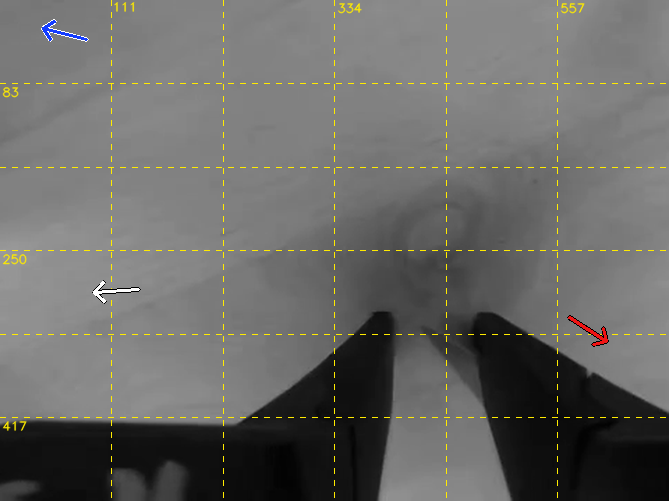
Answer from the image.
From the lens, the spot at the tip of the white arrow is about 104 mm away.
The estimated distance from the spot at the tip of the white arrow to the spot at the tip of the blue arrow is 54 mm.
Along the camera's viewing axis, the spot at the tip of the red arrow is 91 mm out.
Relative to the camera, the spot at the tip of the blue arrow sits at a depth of 94 mm.
